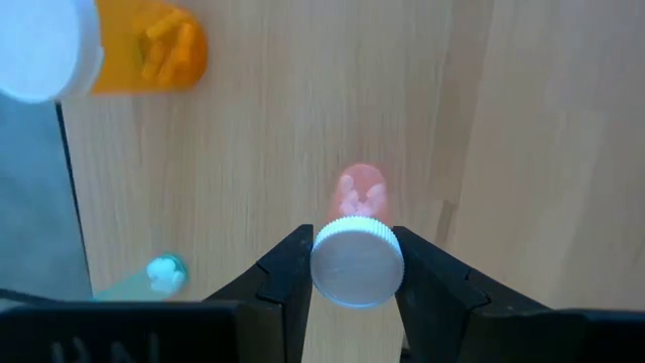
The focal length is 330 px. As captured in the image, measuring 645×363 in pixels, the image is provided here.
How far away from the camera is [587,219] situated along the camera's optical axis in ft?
0.86

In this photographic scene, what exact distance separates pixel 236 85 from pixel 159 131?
0.05 m

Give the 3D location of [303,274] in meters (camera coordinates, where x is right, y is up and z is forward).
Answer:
(-0.005, -0.021, 0.076)

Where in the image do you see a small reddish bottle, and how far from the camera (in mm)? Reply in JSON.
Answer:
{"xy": [359, 197], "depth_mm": 155}

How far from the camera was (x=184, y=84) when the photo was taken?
15.8 cm

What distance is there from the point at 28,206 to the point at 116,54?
197.3 centimetres

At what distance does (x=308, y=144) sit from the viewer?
16.0 centimetres

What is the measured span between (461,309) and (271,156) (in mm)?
123

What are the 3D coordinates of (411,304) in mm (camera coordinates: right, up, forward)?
(23, -31, 86)

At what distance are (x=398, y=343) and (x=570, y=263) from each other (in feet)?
0.65

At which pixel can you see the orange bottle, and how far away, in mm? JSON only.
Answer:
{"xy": [151, 49], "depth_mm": 130}

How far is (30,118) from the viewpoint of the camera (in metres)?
1.40

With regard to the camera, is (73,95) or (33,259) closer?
(73,95)

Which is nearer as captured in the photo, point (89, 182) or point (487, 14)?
point (89, 182)

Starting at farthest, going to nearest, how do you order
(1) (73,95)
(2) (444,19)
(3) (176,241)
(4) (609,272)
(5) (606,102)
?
(4) (609,272)
(5) (606,102)
(3) (176,241)
(2) (444,19)
(1) (73,95)

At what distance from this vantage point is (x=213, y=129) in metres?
0.17

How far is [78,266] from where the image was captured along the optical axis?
5.120 ft

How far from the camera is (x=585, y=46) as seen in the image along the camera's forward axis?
0.23 metres

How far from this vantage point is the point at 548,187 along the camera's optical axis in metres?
0.26
